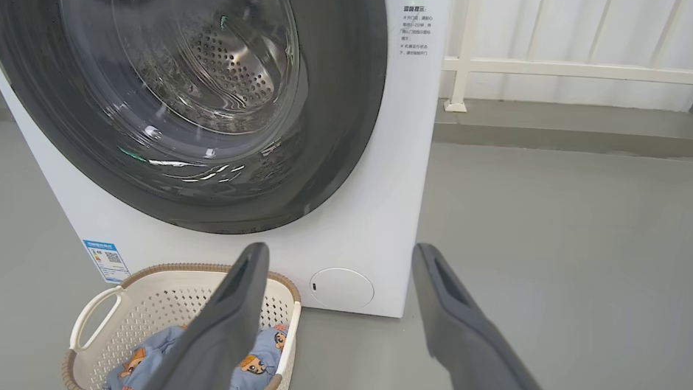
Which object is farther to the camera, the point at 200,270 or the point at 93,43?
the point at 200,270

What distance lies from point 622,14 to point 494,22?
34.9cm

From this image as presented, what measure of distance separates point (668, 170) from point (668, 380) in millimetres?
755

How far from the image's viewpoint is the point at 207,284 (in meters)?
0.577

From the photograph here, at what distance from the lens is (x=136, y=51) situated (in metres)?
0.453

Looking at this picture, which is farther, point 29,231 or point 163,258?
point 29,231

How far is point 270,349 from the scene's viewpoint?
503mm

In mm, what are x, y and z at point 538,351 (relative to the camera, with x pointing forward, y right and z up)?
(591, 301, -246)

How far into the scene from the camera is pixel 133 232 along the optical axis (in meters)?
0.582

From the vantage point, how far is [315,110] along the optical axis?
1.286ft

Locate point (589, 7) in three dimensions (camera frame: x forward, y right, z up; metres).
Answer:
(1.064, 0.693, 0.535)

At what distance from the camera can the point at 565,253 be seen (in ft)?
2.563

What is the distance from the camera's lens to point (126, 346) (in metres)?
0.522

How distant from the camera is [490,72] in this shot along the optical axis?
116.8cm

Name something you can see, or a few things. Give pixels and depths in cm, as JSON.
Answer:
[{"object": "white railing", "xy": [593, 69], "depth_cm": 110.4}]

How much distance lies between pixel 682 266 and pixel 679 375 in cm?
28.6

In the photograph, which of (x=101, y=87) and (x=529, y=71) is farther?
(x=529, y=71)

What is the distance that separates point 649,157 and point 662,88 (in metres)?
0.269
